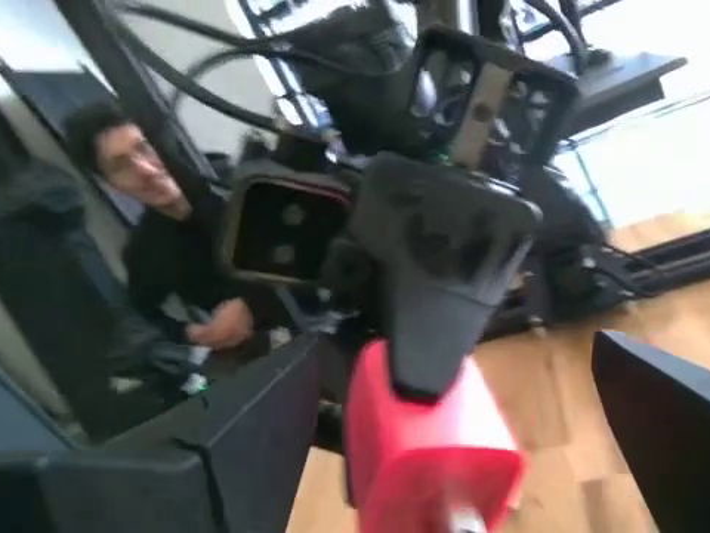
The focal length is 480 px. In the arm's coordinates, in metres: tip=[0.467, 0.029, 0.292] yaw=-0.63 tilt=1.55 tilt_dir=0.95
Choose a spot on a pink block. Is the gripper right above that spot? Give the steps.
Pink block: at (428, 436)
Going straight down, the gripper lands at: (493, 404)
Gap right in the image ≈ -0.014 m
Gap up in the image ≈ -0.013 m
Image right, in the arm's axes = (cos(yaw), sin(yaw)) = (cos(-0.63), sin(-0.63)) = (0.808, -0.589)
Image up, in the arm's axes = (-sin(yaw), cos(yaw)) = (0.589, 0.808)
Move = gap right × image right + gap up × image up = -0.014 × (0.808, -0.589) + (-0.013) × (0.589, 0.808) = (-0.019, -0.002) m
Goal = tip + move = (0.467, 0.029) + (-0.019, -0.002) = (0.448, 0.027) m
Length of the move = √((-0.019)² + (-0.002)²) = 0.019 m
Lined up (within 0.02 m)? 0.019 < 0.02, so yes
